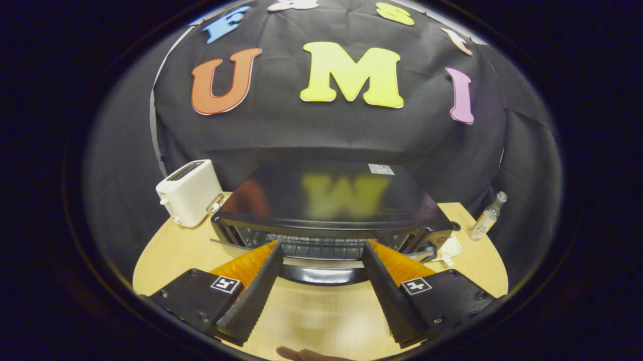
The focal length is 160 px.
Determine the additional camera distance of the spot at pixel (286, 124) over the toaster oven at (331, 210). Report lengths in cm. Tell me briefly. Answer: 28.5 centimetres.
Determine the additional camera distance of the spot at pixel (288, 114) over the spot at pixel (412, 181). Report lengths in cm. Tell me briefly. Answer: 18.8 centimetres.
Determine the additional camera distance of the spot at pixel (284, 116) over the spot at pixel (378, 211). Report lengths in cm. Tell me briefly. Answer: 27.3 centimetres.
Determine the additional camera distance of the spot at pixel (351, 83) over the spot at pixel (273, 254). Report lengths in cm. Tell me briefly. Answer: 30.2 centimetres.
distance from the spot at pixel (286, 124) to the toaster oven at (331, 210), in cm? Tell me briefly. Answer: Around 40.7 centimetres, point to point.
